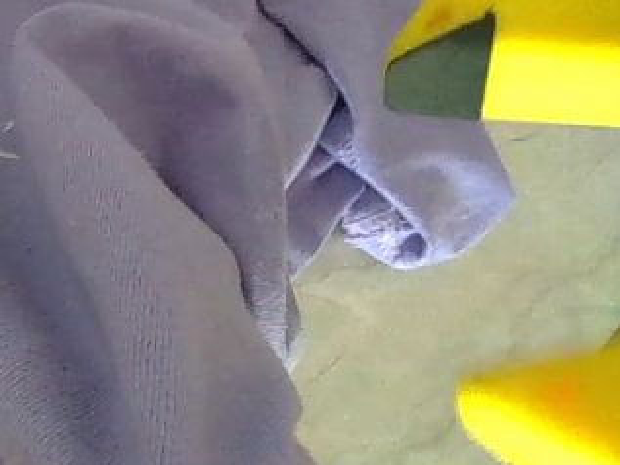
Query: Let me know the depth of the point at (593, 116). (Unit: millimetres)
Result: From where the picture was taken, the point at (593, 116) is about 173 millimetres away.
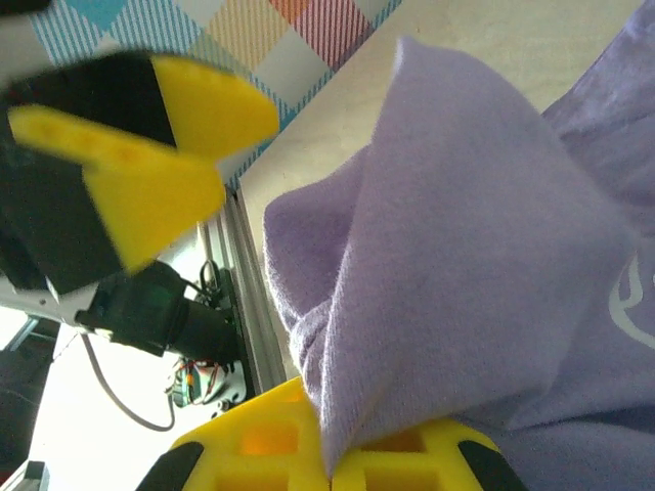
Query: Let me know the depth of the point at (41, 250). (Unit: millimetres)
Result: From where the picture was taken, the point at (41, 250) is about 125 millimetres away.
